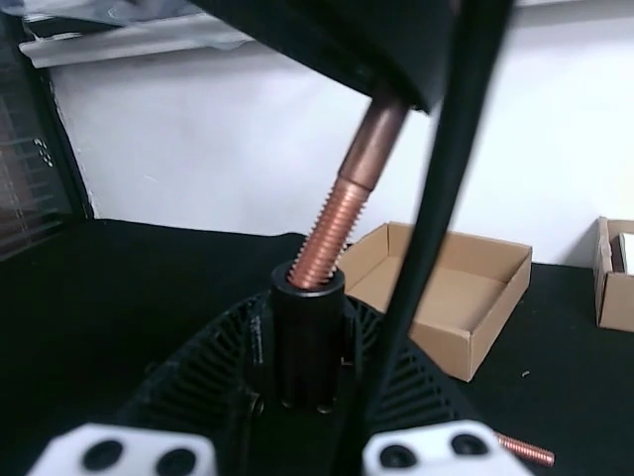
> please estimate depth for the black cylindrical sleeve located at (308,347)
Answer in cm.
12.0 cm.
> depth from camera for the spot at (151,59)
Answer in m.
0.574 m.
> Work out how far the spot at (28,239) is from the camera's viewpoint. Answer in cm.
67.5 cm.
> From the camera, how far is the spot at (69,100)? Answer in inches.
26.0 in.
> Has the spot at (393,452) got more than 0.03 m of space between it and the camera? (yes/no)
Yes.
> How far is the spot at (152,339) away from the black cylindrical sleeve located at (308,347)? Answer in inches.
14.2 in.
